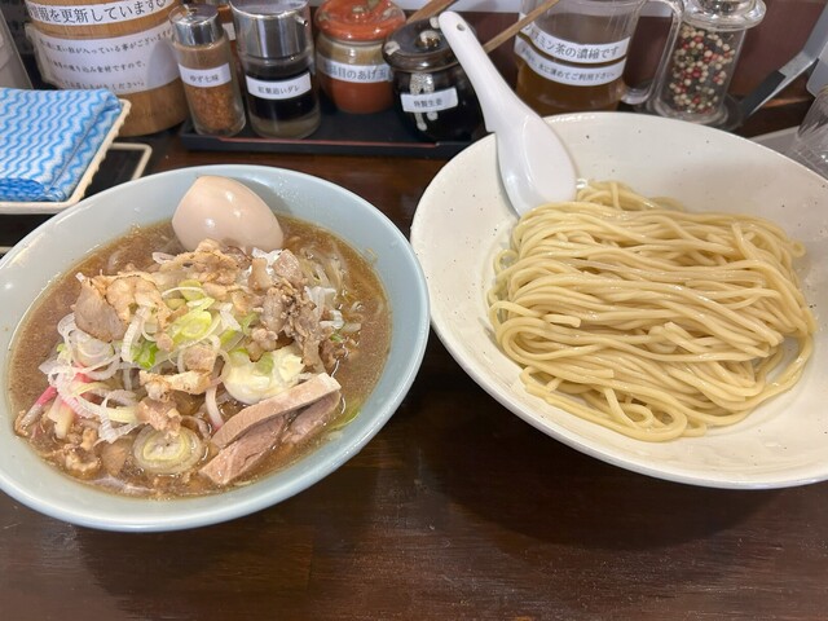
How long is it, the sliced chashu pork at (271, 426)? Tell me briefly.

Around 3 inches long.

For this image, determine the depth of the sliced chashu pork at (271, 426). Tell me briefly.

Roughly 14 inches.

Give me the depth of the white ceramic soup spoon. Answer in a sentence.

I'd say 20 inches.

